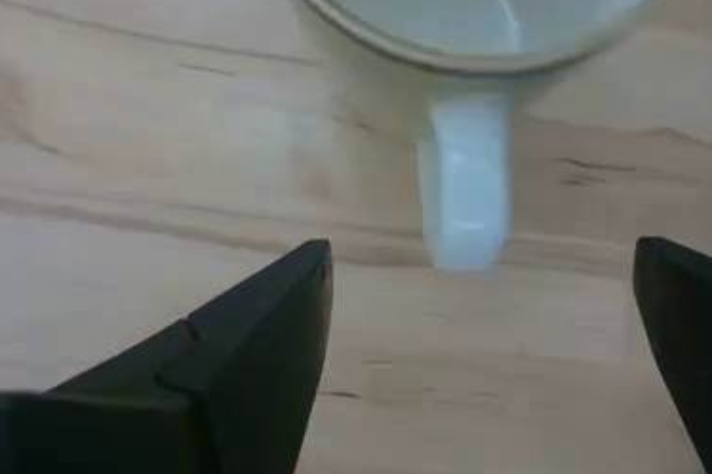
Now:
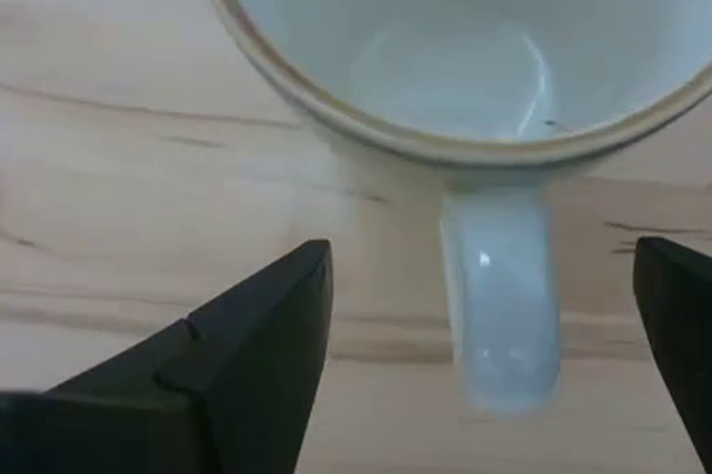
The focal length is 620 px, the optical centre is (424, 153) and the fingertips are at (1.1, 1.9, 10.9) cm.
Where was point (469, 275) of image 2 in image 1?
[443, 170]
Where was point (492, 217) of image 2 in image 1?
[467, 121]
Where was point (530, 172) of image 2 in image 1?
[502, 80]
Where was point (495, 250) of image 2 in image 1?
[467, 150]
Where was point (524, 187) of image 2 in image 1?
[497, 94]
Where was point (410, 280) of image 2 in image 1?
[389, 197]
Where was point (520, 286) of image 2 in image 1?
[484, 179]
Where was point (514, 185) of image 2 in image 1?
[489, 92]
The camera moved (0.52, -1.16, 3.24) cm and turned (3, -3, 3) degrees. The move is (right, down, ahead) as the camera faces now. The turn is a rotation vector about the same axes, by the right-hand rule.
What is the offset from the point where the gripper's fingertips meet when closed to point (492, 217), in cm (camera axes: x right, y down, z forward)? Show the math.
Same point in image 1: (467, 121)
Lens distortion: small
Corrected for the turn = (467, 121) rotated by (-3, 3, -3) degrees = (499, 150)
Shift in y = 150 - 217 = -67 px
Pixels from centre = 150 - 153 = -3 px
Depth = (focal length × move down - pixels from centre × move ahead) / shift = (620 × (-1.16) - (-3) × 3.24) / (-67) = (-719.2 - (-9.72)) / (-67) = -709.48 / (-67) = 10.6 cm
Right of the camera = (x - centre x) × depth / focal length = (492 - 424) × 10.6 / 620 = 1.2 cm
Down from the camera = (y - centre y) × depth / focal length = (217 - 153) × 10.6 / 620 = 1.1 cm
From the fingertips = (right, down, depth) - fingertips = (1.2, 1.1, 10.6) - (1.1, 1.9, 10.9) = (0.1, -0.8, -0.3) cm
Between the fingers? yes
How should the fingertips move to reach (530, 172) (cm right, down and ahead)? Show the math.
Same point in image 1: (502, 80)
Lens distortion: small
Corrected for the turn = (502, 80) rotated by (-3, 3, -3) degrees = (532, 107)
Shift in y = 107 - 172 = -65 px
Pixels from centre = 107 - 153 = -46 px
Depth = (focal length × move down - pixels from centre × move ahead) / shift = (620 × (-1.16) - (-46) × 3.24) / (-65) = (-719.2 - (-149.04)) / (-65) = -570.16 / (-65) = 8.8 cm
Right of the camera = (x - centre x) × depth / focal length = (530 - 424) × 8.8 / 620 = 1.5 cm
Down from the camera = (y - centre y) × depth / focal length = (172 - 153) × 8.8 / 620 = 0.3 cm
From the fingertips = (right, down, depth) - fingertips = (1.5, 0.3, 8.8) - (1.1, 1.9, 10.9) = (0.4, -1.6, -2.1) cm
Between the fingers? no
